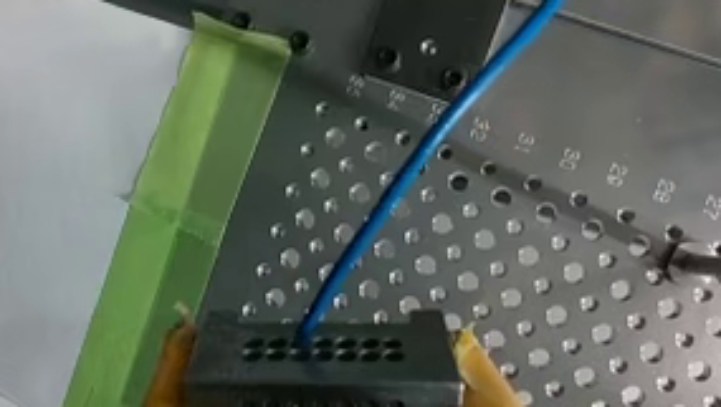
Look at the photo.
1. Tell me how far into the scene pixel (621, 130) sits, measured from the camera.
33 cm
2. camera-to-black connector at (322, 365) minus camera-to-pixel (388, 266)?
-23 cm
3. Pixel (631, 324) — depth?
33 cm
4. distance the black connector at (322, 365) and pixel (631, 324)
25 cm
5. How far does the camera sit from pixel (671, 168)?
33 cm
